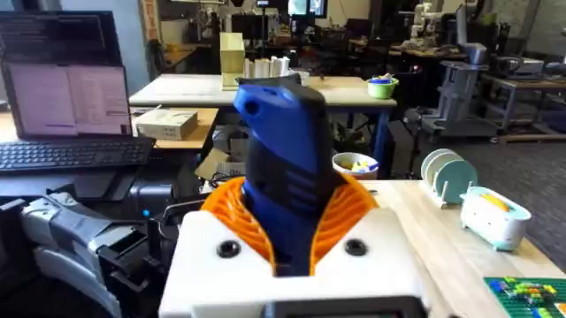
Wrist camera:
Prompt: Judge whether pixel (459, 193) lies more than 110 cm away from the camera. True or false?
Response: False

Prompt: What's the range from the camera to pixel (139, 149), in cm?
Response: Approx. 100.6 cm

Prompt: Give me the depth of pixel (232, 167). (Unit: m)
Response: Approx. 0.925 m

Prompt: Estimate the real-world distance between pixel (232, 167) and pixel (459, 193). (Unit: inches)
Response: Approx. 24.0 in

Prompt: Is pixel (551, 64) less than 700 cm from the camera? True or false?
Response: True

